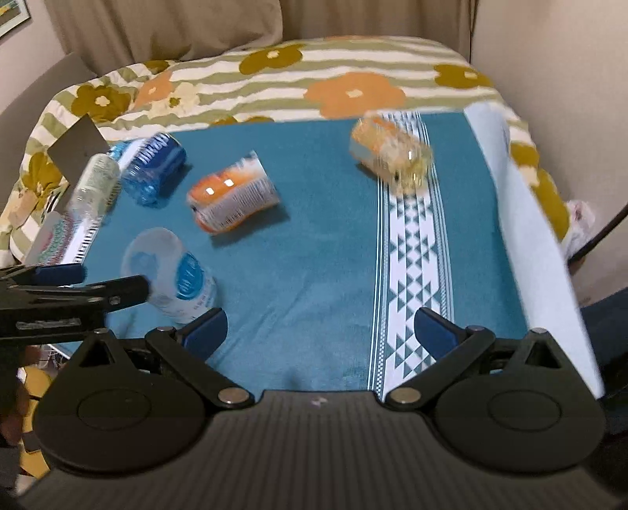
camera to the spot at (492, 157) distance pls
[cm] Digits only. 29.3
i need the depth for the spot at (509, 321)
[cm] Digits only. 20.6
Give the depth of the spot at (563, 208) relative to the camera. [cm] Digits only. 40.4
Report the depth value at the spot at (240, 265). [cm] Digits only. 27.8
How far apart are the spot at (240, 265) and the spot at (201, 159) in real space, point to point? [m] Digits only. 0.200
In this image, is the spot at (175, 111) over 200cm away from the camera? No
